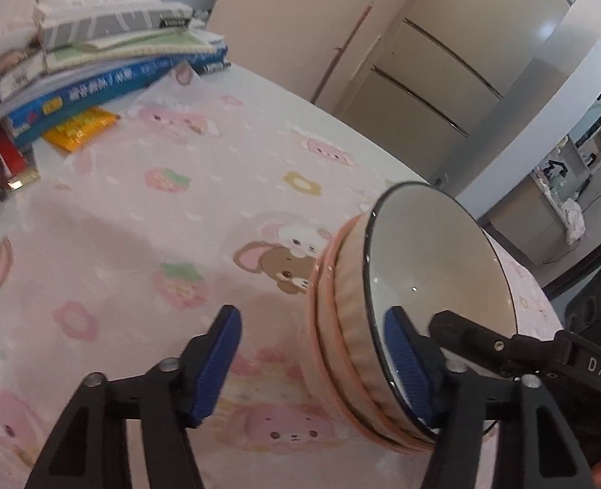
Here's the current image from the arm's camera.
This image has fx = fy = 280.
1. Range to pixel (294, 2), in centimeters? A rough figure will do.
Approximately 103 cm.
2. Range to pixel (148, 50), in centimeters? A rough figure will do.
Approximately 18 cm.
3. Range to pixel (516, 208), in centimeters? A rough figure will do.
Approximately 125 cm.
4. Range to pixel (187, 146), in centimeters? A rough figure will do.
Approximately 20 cm.
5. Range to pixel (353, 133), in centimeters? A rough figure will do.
Approximately 35 cm.
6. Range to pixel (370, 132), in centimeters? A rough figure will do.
Approximately 109 cm.
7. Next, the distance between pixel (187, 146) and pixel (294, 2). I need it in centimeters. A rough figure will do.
Approximately 142 cm.
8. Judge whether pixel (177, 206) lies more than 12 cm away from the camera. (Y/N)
Y.
